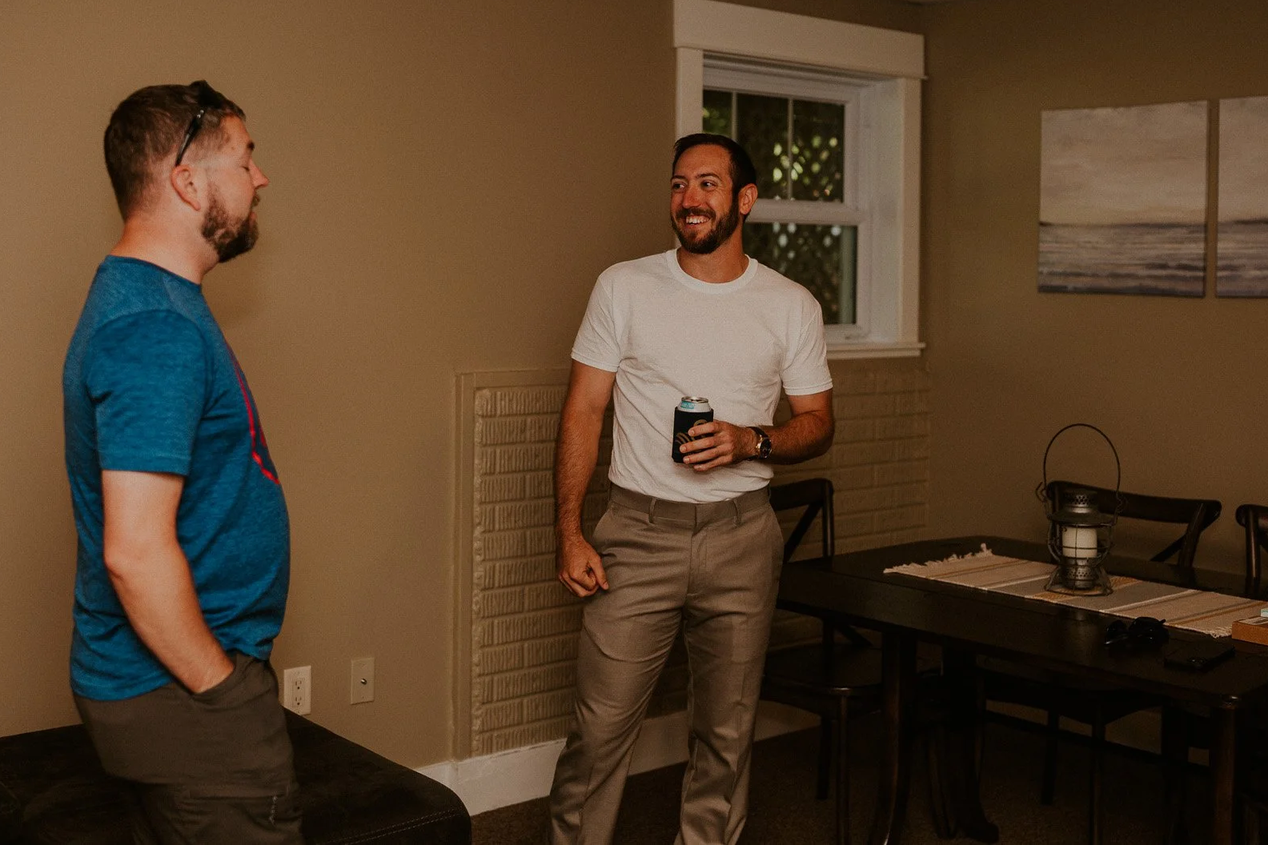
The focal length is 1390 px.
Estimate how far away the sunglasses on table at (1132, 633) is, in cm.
287.5
